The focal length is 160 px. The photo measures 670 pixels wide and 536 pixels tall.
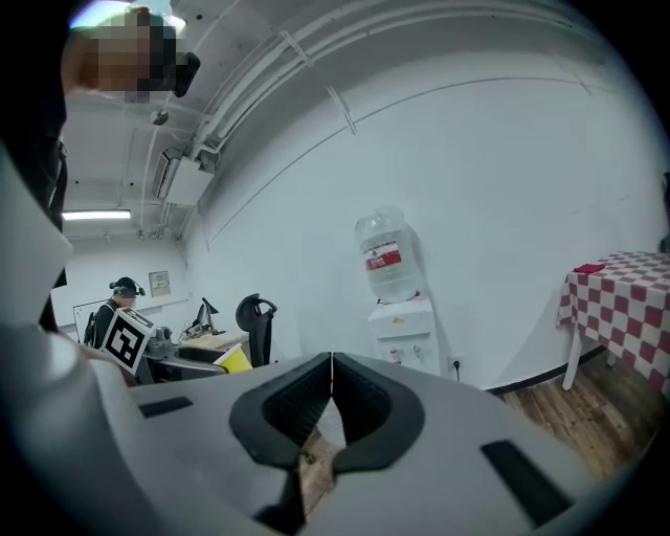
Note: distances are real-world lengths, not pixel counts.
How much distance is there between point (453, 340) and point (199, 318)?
3.203 metres

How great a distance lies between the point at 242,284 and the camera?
5.034 feet

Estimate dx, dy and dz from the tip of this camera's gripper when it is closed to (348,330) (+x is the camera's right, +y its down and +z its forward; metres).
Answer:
(0.092, 0.366, 0.951)

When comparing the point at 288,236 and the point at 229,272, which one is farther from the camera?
the point at 229,272

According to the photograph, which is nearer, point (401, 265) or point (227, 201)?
point (401, 265)

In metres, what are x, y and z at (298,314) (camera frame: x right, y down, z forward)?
(-0.297, 0.359, 1.230)

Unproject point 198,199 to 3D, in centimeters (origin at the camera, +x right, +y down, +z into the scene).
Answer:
(-191.5, -98.7, 168.7)

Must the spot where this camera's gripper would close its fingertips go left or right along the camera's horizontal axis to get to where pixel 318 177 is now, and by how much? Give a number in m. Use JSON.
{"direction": "left", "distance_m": 0.115}

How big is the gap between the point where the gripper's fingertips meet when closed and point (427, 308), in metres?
0.625

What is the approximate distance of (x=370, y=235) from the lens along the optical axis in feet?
2.336

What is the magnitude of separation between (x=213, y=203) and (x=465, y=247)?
266.8 centimetres

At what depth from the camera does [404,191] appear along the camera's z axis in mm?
810

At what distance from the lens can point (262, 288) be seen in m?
1.393

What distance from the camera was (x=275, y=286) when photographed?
1.311 m

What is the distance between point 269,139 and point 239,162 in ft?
1.663

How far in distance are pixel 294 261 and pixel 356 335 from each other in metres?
0.709

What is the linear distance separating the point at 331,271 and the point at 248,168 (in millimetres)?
1417

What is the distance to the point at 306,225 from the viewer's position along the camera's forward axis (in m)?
1.117

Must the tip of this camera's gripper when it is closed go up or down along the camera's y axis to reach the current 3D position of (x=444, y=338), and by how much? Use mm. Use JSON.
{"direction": "down", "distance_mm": 351}

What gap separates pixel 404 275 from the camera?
683 mm

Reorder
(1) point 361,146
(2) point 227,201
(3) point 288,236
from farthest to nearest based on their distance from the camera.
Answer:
(2) point 227,201 → (3) point 288,236 → (1) point 361,146

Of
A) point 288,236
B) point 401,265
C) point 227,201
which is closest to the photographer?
point 401,265

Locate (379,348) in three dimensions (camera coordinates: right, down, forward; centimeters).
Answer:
(21.4, 38.2, 71.5)

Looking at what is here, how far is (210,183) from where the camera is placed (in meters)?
1.712

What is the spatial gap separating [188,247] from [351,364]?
3484 mm

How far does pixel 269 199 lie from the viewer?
125.9 centimetres

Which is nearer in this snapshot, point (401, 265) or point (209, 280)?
point (401, 265)
